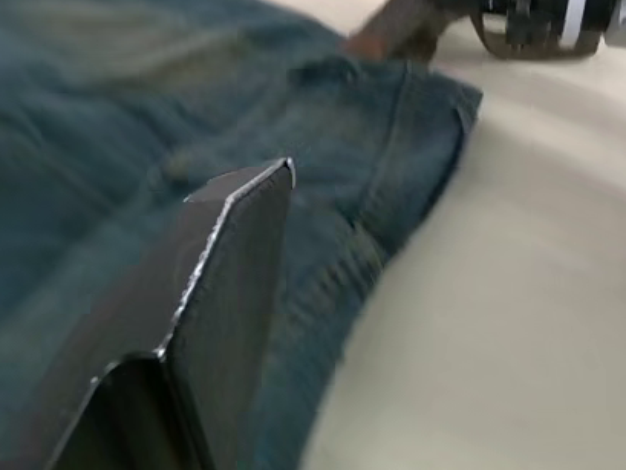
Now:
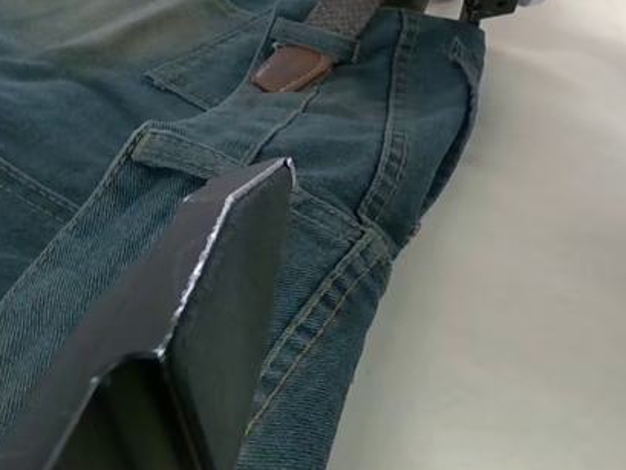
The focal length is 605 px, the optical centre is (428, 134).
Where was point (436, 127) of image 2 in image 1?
[430, 162]
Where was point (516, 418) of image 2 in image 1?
[484, 410]
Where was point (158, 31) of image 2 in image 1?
[189, 66]
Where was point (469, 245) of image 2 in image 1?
[452, 265]
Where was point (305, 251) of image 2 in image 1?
[309, 254]
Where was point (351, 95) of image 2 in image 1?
[356, 131]
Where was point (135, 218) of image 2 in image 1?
[166, 217]
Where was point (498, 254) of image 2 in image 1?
[477, 275]
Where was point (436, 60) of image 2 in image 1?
[434, 106]
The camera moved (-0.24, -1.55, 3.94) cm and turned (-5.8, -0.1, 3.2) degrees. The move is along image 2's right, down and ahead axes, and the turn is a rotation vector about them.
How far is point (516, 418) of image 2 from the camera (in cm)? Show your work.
In image 1: (484, 410)
Lens distortion: small
Corrected for the turn = (484, 410) rotated by (5.8, 0.1, -3.2) degrees = (496, 336)
Disparity in y = 336 - 418 = -82 px
Pixels from centre = 336 - 134 = 202 px
Depth = (focal length * move down - pixels from centre * move ahead) / disparity = (605 * (-1.55) - 202 * 3.94) / (-82) = (-937.75 - 795.88) / (-82) = -1733.63 / (-82) = 21.1 cm
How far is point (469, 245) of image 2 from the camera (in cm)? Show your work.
In image 1: (452, 265)
Lens distortion: small
Corrected for the turn = (452, 265) rotated by (5.8, 0.1, -3.2) degrees = (458, 201)
Disparity in y = 201 - 245 = -44 px
Pixels from centre = 201 - 134 = 67 px
Depth = (focal length * move down - pixels from centre * move ahead) / disparity = (605 * (-1.55) - 67 * 3.94) / (-44) = (-937.75 - 263.98) / (-44) = -1201.73 / (-44) = 27.3 cm
